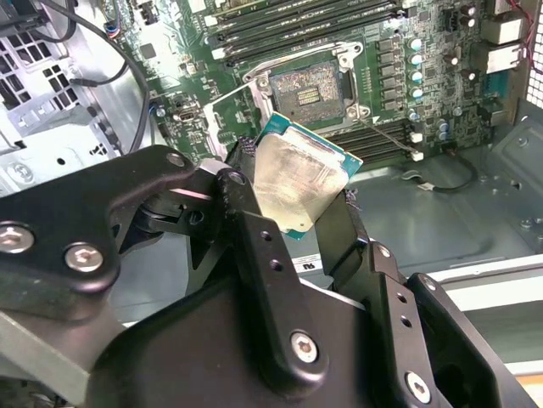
Q1. Give me the depth of point column 370, row 352. Give it in millimetres.
A1. 76 mm

Q2. Any idea how far point column 379, row 137 is from point column 349, row 172? Give it in millimetres.
A2. 189 mm

Q3. What's the range from the camera to point column 313, row 149? Give it in millimetres.
A3. 139 mm

Q4. Find which of point column 379, row 137 and point column 362, row 29 lies farther from the camera.
A4. point column 379, row 137

Q5. For this image, determine the depth of point column 342, row 144. Give it in millimetres.
A5. 322 mm

Q6. Work out how far point column 370, row 352 is from point column 313, row 149. Give it in millimetres.
A6. 84 mm

